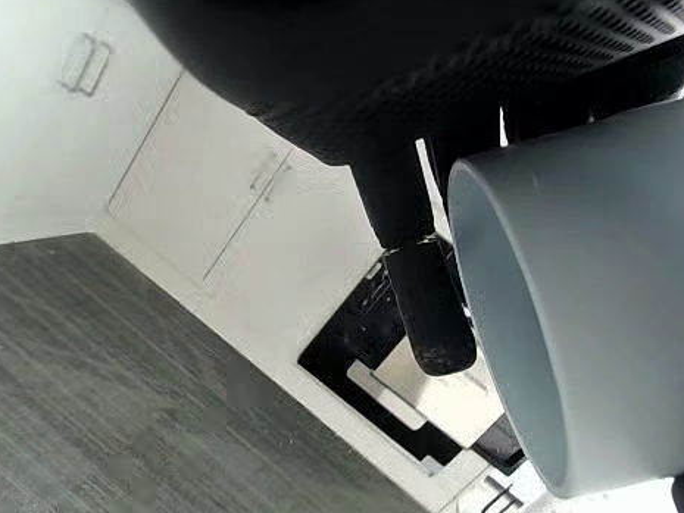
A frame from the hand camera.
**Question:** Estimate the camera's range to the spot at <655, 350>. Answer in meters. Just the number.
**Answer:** 0.071

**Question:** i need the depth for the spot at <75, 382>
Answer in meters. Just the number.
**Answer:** 1.061

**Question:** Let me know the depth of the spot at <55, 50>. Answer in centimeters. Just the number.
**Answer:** 101.2

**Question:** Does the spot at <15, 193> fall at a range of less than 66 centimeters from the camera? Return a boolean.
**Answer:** false

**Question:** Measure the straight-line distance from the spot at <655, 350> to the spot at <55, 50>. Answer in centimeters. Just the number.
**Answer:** 129.7

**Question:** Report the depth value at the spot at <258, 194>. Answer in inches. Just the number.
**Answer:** 52.7

